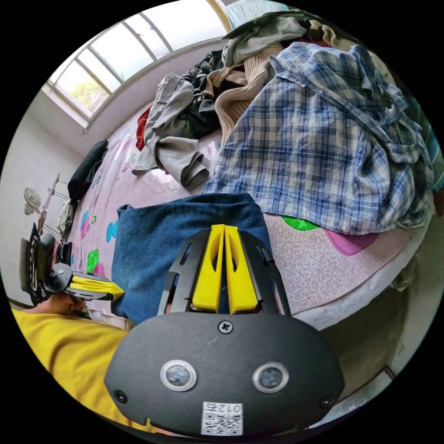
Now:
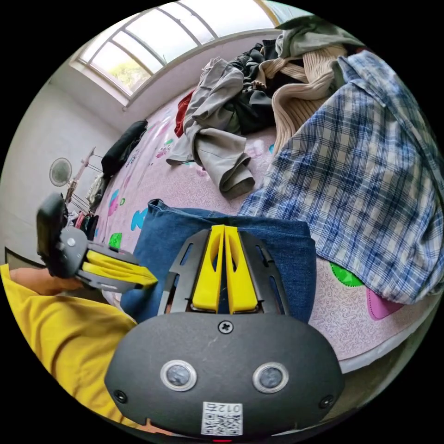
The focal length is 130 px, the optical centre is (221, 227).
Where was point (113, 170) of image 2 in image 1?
[79, 194]
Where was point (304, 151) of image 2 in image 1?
[242, 140]
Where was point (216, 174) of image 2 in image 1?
[177, 171]
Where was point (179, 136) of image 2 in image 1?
[140, 149]
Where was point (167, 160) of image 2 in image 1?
[133, 171]
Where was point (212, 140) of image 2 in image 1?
[170, 147]
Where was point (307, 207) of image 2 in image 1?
[253, 181]
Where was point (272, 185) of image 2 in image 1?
[221, 170]
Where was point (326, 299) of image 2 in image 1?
[288, 246]
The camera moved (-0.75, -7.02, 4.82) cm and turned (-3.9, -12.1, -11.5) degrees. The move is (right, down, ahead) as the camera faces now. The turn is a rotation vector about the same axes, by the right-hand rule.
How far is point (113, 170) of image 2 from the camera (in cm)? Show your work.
Same point in image 1: (79, 194)
Lens distortion: too large to triangulate
Estimated depth ≈ 104.3 cm
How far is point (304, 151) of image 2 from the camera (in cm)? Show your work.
Same point in image 1: (242, 140)
Lens distortion: too large to triangulate
Estimated depth ≈ 20.1 cm
